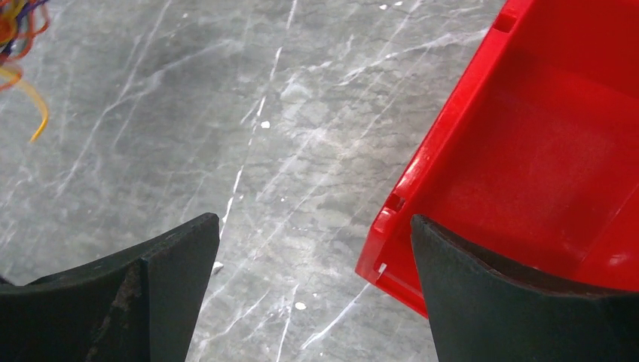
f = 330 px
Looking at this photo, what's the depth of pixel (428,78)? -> The camera is 22.1 cm from pixel (428,78).
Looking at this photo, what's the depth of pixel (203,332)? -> The camera is 27.7 cm from pixel (203,332).
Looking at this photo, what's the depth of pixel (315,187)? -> The camera is 24.6 cm from pixel (315,187).
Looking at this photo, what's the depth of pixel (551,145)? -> The camera is 19.6 cm from pixel (551,145).
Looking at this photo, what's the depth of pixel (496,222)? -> The camera is 20.5 cm from pixel (496,222).
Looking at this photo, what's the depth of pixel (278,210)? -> The camera is 25.5 cm from pixel (278,210).
